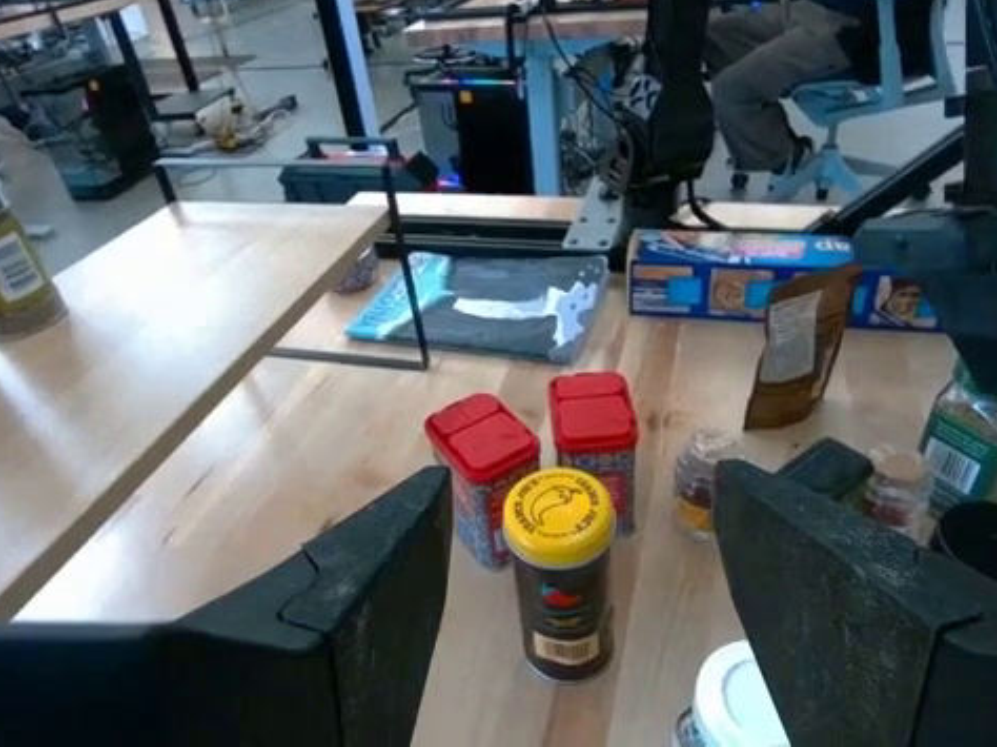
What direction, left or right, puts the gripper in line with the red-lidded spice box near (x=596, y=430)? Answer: My answer: right.
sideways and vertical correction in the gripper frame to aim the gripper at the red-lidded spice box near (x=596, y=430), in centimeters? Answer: It's 3.5 cm right and 10.3 cm down in the gripper's frame.
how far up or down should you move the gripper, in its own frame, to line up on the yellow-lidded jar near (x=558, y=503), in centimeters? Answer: In gripper coordinates, the vertical correction needed to align with the yellow-lidded jar near (x=558, y=503) is 10.2 cm down.
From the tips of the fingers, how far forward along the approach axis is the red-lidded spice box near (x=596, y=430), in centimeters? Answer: Something like 25.0 cm.
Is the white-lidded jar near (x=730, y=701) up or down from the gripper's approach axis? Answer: To aim directly at the white-lidded jar near (x=730, y=701), the end effector must shift, in its own frame, down.
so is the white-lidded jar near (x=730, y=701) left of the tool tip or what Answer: no
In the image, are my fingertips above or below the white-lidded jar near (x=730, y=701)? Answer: In the image, the fingertips are above the white-lidded jar near (x=730, y=701).
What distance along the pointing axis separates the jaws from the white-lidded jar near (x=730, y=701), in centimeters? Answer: Approx. 7.9 cm.
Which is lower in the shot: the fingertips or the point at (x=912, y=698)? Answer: The point at (x=912, y=698) is lower in the shot.
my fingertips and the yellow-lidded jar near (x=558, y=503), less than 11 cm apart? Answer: no
